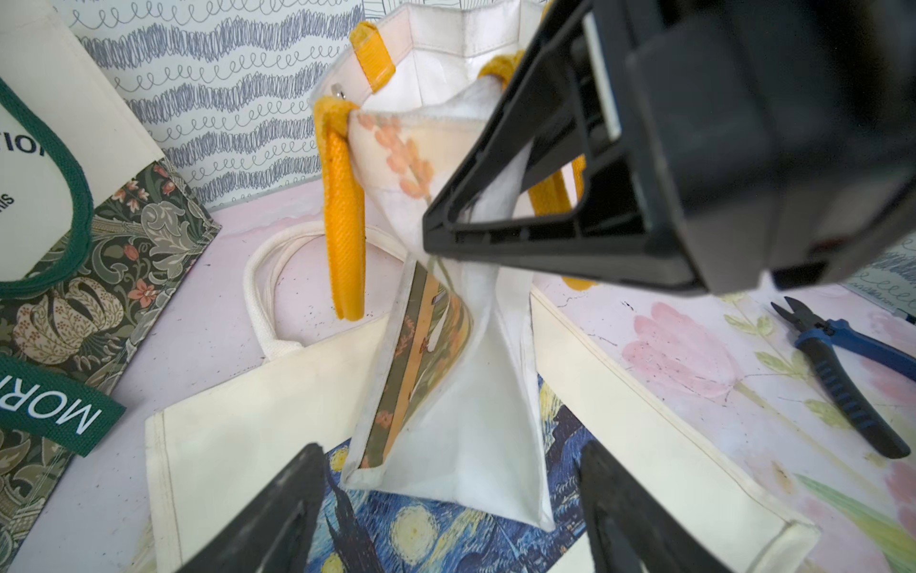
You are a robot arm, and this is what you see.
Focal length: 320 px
| sensor-to-bag at pixel 294,402 distance | 282mm |
| tool tip to the pliers at pixel 822,333 | 433mm |
| L/R offset from the jaws to the bag at pixel 294,402 | Left by 138mm |
